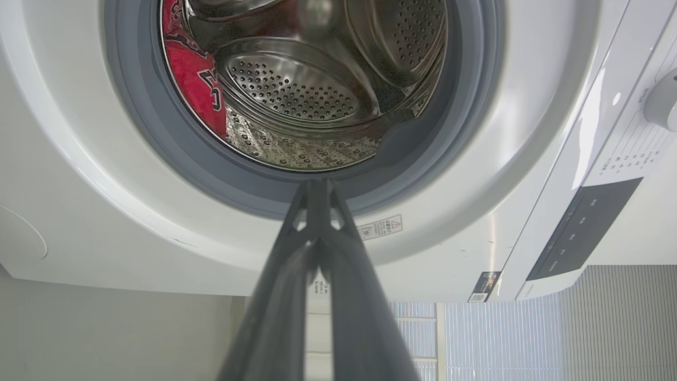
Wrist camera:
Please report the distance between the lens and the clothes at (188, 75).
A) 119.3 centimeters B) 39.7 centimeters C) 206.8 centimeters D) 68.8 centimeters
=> B
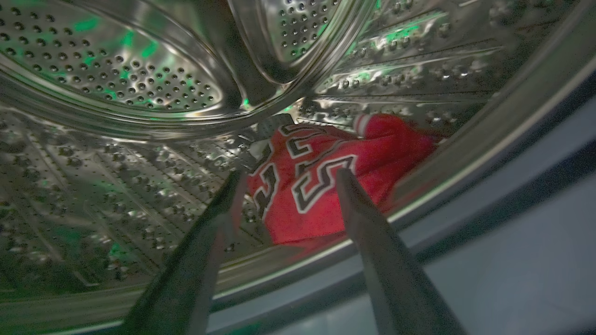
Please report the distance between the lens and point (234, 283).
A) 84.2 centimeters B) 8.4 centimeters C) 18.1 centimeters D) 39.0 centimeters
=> C
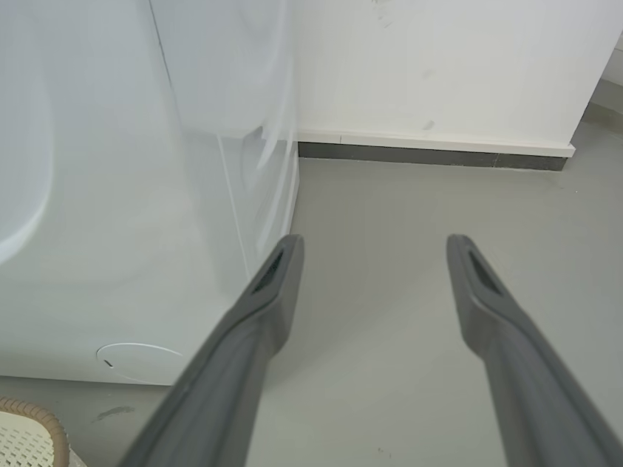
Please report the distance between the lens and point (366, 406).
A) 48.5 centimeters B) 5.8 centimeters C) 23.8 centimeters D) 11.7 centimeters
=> A
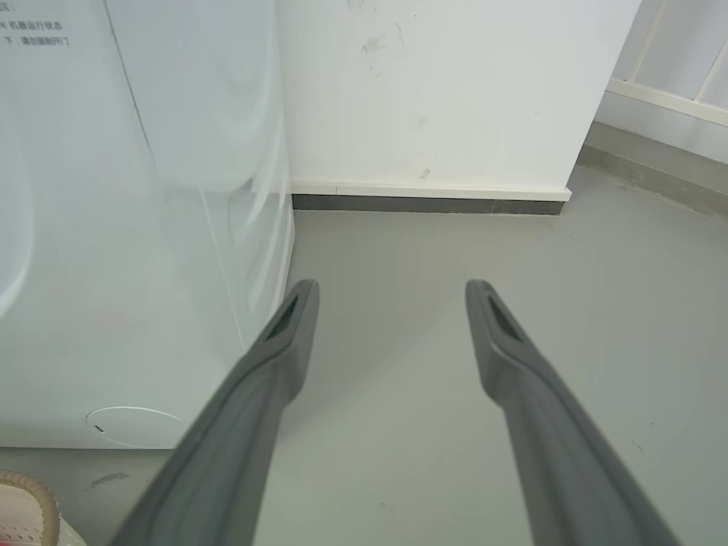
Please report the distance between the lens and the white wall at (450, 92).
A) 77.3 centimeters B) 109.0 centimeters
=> A
